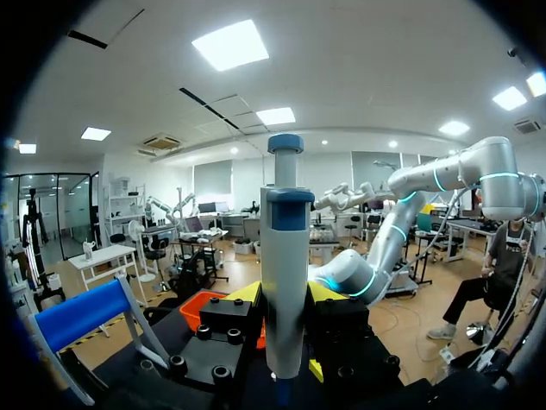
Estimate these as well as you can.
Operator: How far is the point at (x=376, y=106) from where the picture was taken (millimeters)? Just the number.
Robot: 2257
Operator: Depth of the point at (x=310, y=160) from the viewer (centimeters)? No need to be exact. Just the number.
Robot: 503
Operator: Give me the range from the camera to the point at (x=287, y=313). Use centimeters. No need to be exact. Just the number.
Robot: 8
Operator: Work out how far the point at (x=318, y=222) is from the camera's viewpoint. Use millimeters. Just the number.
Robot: 2598
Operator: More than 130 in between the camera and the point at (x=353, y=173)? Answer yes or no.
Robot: Yes
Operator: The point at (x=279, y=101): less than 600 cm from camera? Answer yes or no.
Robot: Yes
